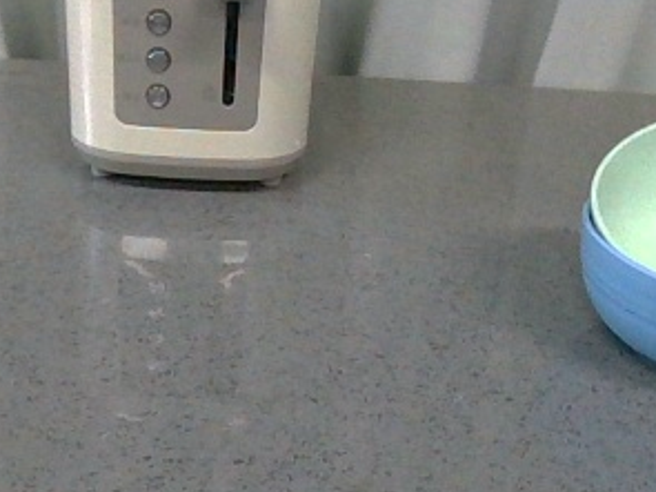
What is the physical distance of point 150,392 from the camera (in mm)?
367

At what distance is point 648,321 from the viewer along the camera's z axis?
0.395 metres

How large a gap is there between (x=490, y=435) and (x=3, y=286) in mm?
248

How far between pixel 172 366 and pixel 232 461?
0.070 meters

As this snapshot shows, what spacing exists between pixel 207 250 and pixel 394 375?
0.147 m

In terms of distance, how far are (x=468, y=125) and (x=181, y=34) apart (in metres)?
0.310

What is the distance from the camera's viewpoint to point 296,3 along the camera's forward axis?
0.507 m

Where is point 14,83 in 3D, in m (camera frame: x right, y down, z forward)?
(-0.270, -0.140, 0.754)

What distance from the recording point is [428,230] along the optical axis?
1.795ft

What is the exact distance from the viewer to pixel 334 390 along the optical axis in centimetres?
38.3

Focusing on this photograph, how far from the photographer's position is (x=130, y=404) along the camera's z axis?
0.357 metres

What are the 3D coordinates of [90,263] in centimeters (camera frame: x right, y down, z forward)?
(-12.8, 0.9, 46.8)

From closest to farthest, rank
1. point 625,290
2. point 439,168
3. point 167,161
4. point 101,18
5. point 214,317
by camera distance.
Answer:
point 625,290
point 214,317
point 101,18
point 167,161
point 439,168

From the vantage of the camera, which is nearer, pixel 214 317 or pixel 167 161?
pixel 214 317

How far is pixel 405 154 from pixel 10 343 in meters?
0.358

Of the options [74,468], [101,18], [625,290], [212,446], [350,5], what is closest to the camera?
[74,468]

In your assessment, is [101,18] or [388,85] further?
[388,85]

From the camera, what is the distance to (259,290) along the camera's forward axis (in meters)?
0.457

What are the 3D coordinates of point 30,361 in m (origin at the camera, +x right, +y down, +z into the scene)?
(-0.132, 0.051, 0.378)

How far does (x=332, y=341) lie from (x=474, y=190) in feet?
0.760

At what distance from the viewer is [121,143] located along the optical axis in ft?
1.745

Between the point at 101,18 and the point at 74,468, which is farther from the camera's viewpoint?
the point at 101,18

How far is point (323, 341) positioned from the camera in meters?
0.419
